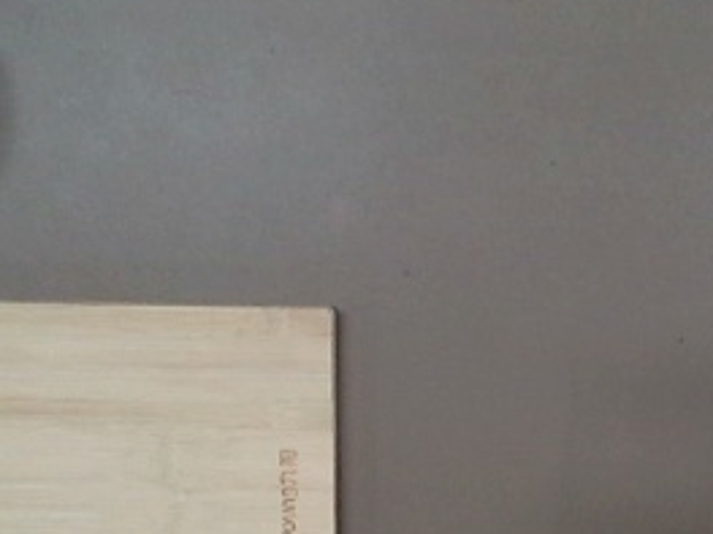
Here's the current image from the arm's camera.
Using depth, how far is pixel x=85, y=71 from pixel x=196, y=502?
Options: 25.7 cm | 6.7 cm | 13.2 cm
25.7 cm
How far into the scene is pixel x=196, y=502, counting from the camera?
Options: 63.3 cm | 29.5 cm | 43.2 cm
63.3 cm
What distance is pixel x=85, y=71 from the camera at?
Options: 140.7 cm | 64.0 cm
64.0 cm
Please estimate how far pixel x=462, y=212 lies from pixel x=540, y=250.
Options: 5.1 cm | 8.0 cm
5.1 cm
